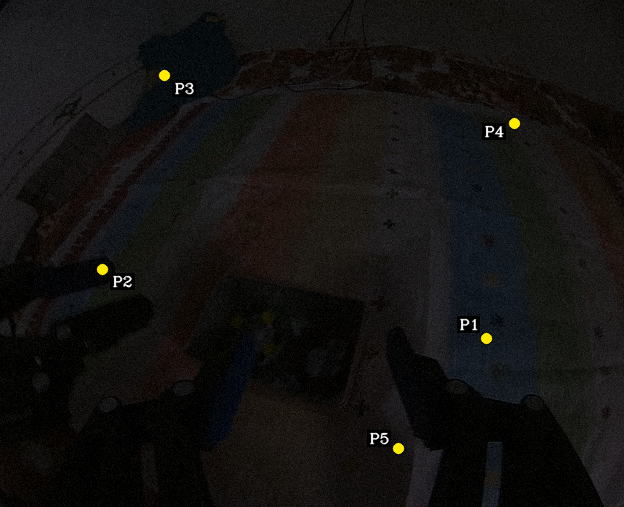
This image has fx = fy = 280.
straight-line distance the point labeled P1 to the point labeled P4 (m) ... 0.628
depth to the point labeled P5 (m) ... 0.186
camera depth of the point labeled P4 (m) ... 0.525
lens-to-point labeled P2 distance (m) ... 0.138
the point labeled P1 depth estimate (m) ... 0.244
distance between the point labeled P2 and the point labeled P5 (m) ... 0.264
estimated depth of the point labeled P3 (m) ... 0.765
